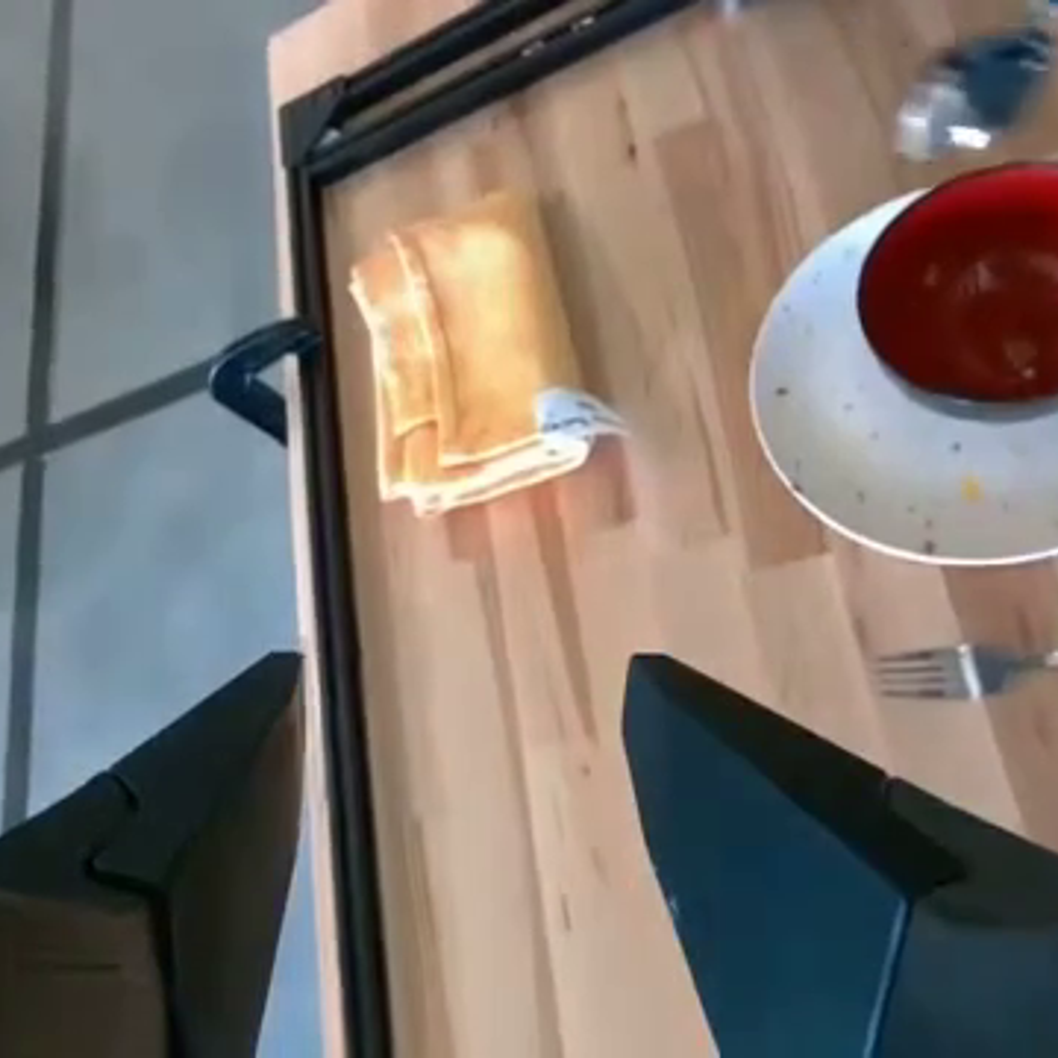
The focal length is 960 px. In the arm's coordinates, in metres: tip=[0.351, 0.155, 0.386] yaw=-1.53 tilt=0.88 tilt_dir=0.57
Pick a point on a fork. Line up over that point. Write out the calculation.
Fork: at (968, 671)
Where the gripper would land: (885, 855)
Offset right in the image ≈ 0.048 m
Offset up in the image ≈ 0.078 m
Image right, in the arm's axes = (cos(yaw), sin(yaw)) = (cos(-1.53), sin(-1.53)) = (0.041, -0.999)
Image up, in the arm's axes = (-sin(yaw), cos(yaw)) = (0.999, 0.041)
Move = offset right * image right + offset up * image up = 0.048 * (0.041, -0.999) + 0.078 * (0.999, 0.041) = (0.080, -0.045) m
Target = tip + move = (0.351, 0.155) + (0.080, -0.045) = (0.431, 0.110) m
Distance to move = sqrt(0.080^2 + (-0.045)^2) = 0.092 m
Lined up already (within 0.02 m)? 0.092 >= 0.02, so no
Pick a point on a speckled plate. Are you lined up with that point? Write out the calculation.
Speckled plate: at (950, 489)
Where the gripper would land: (885, 855)
Offset right in the image ≈ 0.058 m
Offset up in the image ≈ 0.166 m
Image right, in the arm's axes = (cos(yaw), sin(yaw)) = (cos(-1.53), sin(-1.53)) = (0.041, -0.999)
Image up, in the arm's axes = (-sin(yaw), cos(yaw)) = (0.999, 0.041)
Move = offset right * image right + offset up * image up = 0.058 * (0.041, -0.999) + 0.166 * (0.999, 0.041) = (0.168, -0.051) m
Target = tip + move = (0.351, 0.155) + (0.168, -0.051) = (0.519, 0.104) m
Distance to move = sqrt(0.168^2 + (-0.051)^2) = 0.176 m
Lined up (within 0.02 m)? 0.176 >= 0.02, so no
